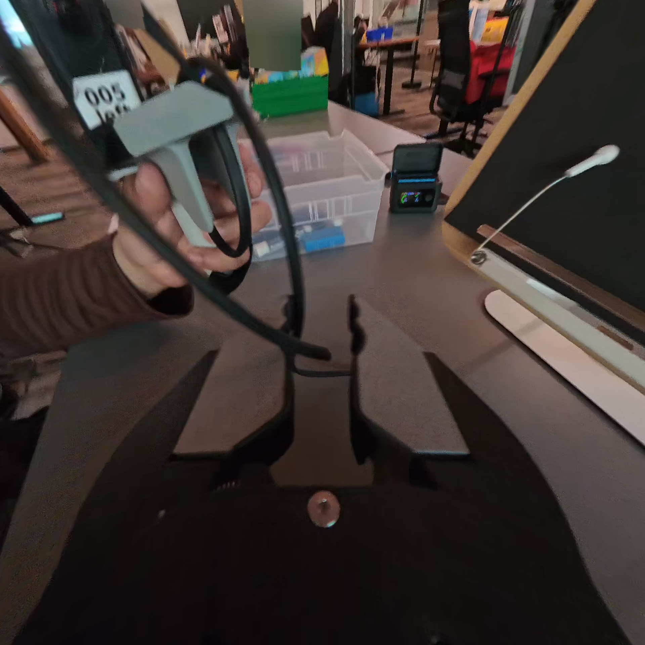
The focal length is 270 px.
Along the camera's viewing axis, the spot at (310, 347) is 11 cm out.
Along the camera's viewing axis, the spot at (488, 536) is 5 cm out.
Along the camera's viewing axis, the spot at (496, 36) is 219 cm out.
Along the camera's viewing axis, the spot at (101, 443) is 23 cm out.
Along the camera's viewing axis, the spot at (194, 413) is 7 cm out.
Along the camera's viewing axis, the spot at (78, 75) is 17 cm out.
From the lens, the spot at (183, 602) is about 4 cm away.
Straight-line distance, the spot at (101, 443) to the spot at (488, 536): 30 cm.
